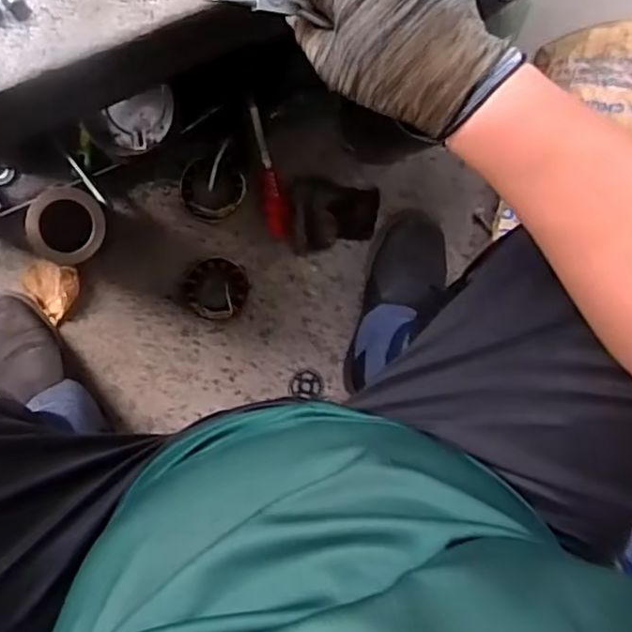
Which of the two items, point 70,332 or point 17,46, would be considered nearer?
point 17,46

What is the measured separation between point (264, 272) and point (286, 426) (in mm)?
434

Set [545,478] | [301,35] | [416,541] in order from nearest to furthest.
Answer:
[416,541] → [301,35] → [545,478]

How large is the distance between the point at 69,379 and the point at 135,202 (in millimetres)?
249

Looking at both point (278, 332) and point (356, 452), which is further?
point (278, 332)

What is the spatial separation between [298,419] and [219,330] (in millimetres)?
413

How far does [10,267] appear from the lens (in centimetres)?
75.9

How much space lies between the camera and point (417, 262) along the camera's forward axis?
867 mm

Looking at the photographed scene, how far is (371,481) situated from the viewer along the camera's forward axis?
1.221 feet

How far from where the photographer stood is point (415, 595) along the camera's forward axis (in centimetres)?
29.4

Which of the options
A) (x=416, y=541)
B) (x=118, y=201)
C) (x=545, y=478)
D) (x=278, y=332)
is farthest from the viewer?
(x=278, y=332)

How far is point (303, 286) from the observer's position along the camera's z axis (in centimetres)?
86.1

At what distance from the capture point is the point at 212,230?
33.18 inches

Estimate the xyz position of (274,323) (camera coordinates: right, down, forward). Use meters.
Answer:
(-0.063, 0.009, 0.864)

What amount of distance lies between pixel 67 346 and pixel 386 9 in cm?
61.3

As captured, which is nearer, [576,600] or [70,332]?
[576,600]

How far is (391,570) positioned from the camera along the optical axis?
13.32 inches

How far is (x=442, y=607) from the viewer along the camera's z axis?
0.288 meters

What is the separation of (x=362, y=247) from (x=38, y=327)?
1.496 ft

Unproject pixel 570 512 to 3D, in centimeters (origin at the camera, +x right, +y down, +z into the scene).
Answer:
(17.8, 14.0, 48.6)

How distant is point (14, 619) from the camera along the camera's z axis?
1.345 feet

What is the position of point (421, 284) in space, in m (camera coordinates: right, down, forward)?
(0.137, -0.046, 0.872)

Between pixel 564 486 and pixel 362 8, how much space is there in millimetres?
355
